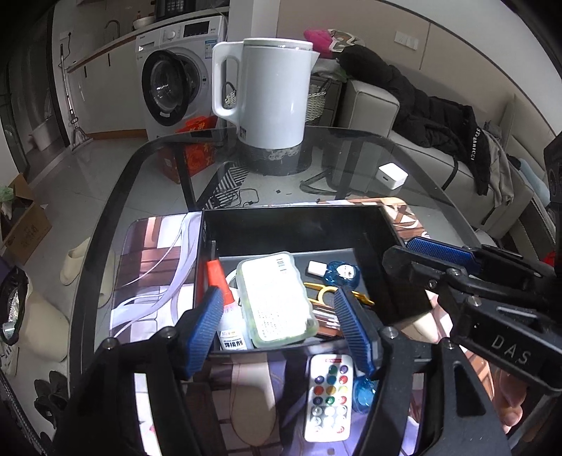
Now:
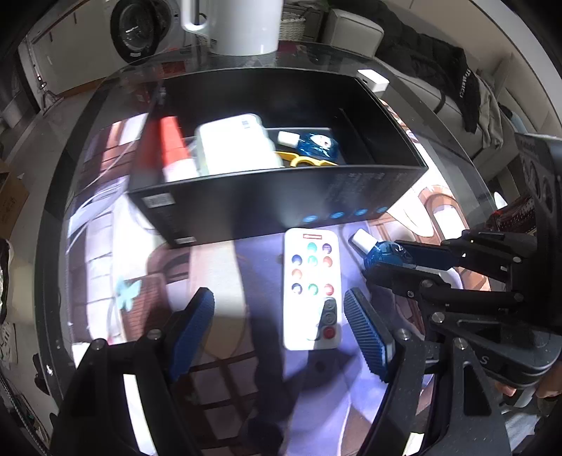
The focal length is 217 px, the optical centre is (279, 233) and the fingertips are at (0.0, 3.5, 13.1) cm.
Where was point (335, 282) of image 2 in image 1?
[348, 394]
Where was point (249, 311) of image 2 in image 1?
[278, 415]
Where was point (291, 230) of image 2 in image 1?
[316, 356]
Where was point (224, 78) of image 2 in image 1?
[258, 212]
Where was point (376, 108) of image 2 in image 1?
[394, 241]
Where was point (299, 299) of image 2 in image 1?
[319, 407]
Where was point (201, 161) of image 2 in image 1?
[245, 301]
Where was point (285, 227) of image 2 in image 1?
[311, 354]
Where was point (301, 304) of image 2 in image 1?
[320, 411]
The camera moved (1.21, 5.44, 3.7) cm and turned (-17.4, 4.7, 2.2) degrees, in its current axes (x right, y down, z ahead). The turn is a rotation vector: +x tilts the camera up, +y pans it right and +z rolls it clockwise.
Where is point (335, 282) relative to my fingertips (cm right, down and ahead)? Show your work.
Match in image 1: (348, 394)
Lens distortion: too large to triangulate
Depth by eye ≈ 14.6 cm
Right of the camera ≈ 3.9 cm
Down from the camera ≈ 3.5 cm
Offset = (right, down, depth) - fingertips = (3.9, 3.5, 14.6) - (0.0, 3.5, 13.1) = (3.9, 0.0, 1.5) cm
Between the fingers? maybe
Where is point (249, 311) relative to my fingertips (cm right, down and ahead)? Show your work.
Match in image 1: (278, 415)
Lens distortion: too large to triangulate
Depth by eye ≈ 13.6 cm
Right of the camera ≈ -2.0 cm
Down from the camera ≈ 5.2 cm
Offset = (right, down, depth) - fingertips = (-2.0, 5.2, 13.6) - (0.0, 3.5, 13.1) = (-2.0, 1.7, 0.5) cm
Between the fingers? no
